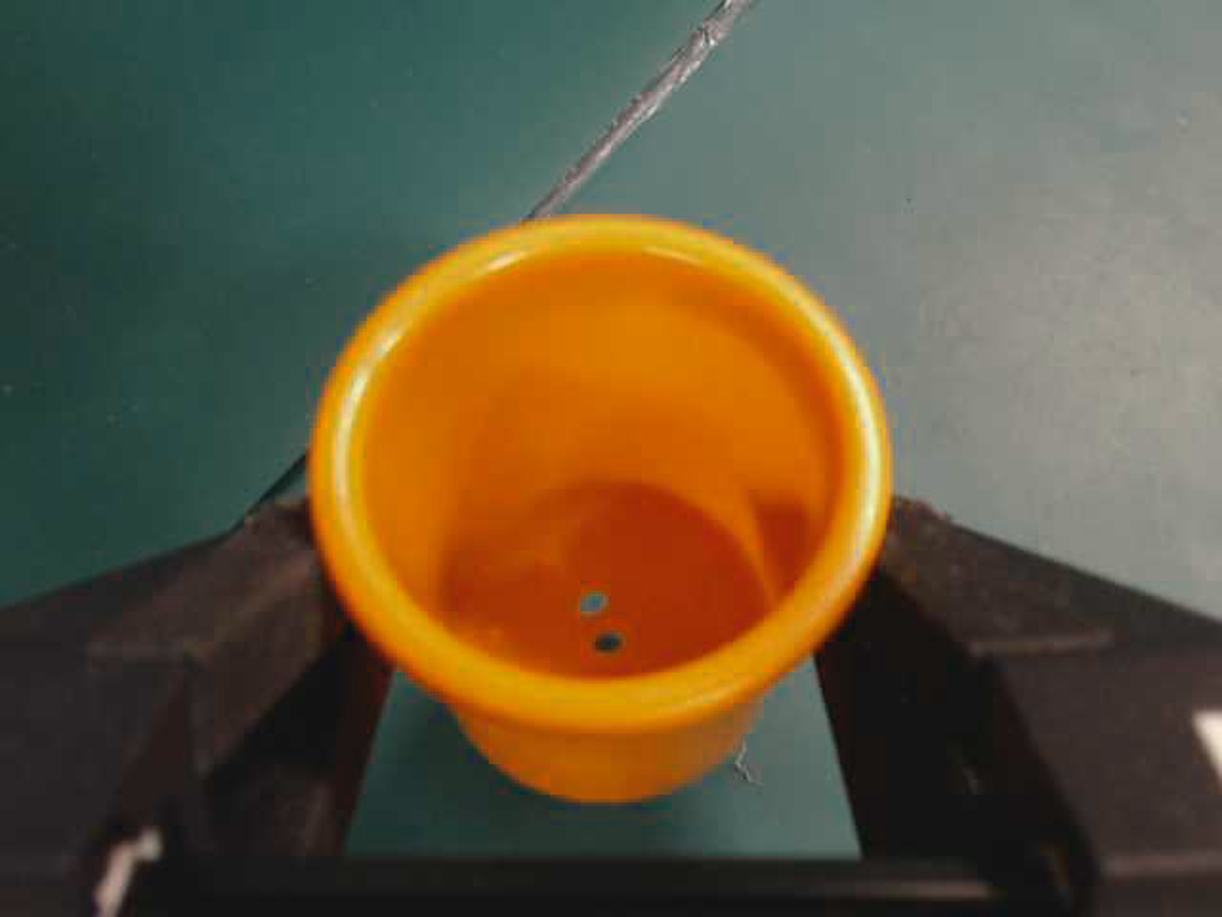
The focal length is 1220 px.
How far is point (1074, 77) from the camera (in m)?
0.229
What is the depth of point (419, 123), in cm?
22.9
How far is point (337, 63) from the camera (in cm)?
24.0
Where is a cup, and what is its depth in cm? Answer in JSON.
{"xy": [600, 467], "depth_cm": 15.6}
